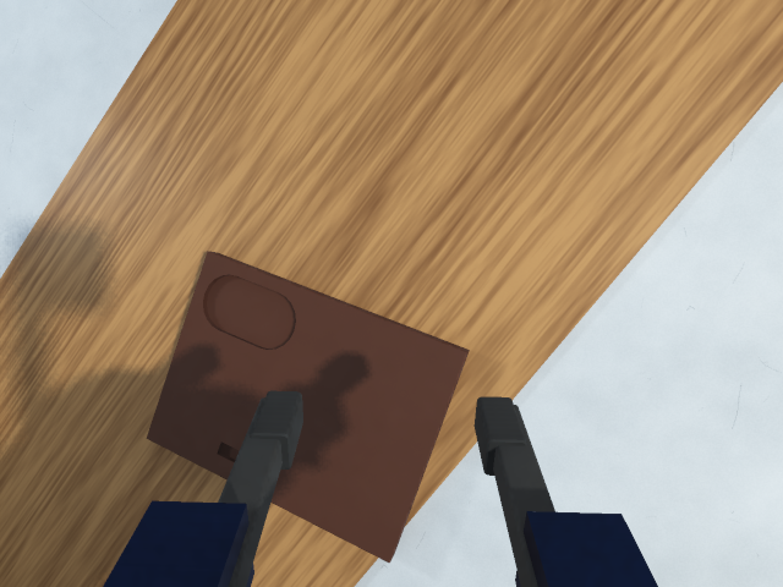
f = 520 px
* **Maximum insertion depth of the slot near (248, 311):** 0.4 centimeters
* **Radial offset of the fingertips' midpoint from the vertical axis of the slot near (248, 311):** 10.7 centimeters
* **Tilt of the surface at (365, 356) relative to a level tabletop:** 0 degrees
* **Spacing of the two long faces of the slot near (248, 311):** 3.1 centimeters
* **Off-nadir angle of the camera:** 15 degrees
